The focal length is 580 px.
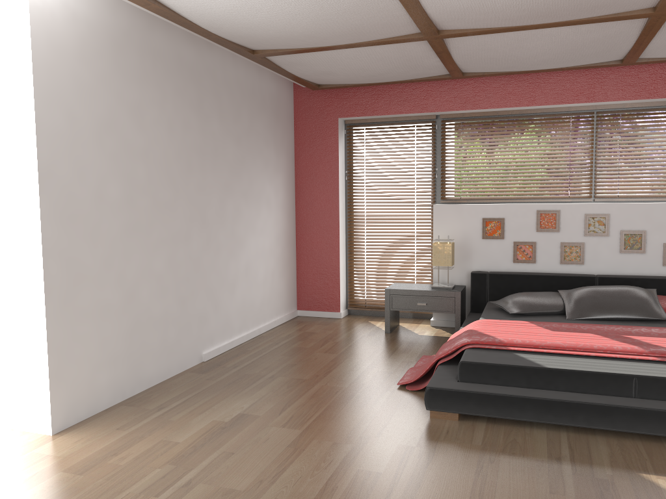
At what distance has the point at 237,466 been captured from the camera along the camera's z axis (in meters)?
2.73

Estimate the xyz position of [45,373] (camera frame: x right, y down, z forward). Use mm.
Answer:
(-1539, 667, 3090)

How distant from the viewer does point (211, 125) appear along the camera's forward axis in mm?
4577

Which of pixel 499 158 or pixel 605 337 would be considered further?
pixel 499 158

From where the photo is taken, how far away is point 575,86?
5.21 meters

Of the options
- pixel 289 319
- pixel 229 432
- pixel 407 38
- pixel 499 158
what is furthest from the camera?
pixel 289 319

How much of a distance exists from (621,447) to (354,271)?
3629mm

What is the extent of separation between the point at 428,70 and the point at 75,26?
9.41ft

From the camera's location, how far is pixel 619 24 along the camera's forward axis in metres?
3.75

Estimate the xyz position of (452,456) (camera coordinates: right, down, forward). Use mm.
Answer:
(584, 1008, 2807)

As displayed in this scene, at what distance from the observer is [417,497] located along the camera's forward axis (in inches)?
95.5

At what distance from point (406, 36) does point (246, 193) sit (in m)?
1.99

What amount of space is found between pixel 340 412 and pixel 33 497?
163 cm

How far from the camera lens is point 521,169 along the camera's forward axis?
564cm

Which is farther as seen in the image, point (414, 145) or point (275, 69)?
point (414, 145)

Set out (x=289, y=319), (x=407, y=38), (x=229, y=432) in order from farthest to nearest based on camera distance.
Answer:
(x=289, y=319), (x=407, y=38), (x=229, y=432)

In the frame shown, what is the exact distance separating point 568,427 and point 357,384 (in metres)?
1.36

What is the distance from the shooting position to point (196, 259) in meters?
4.42

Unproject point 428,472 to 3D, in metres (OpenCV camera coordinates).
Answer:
(0.44, 1.02, 2.65)

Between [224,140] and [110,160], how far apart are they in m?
1.40

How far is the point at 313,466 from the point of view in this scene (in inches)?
107

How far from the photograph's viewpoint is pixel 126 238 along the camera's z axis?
12.0ft
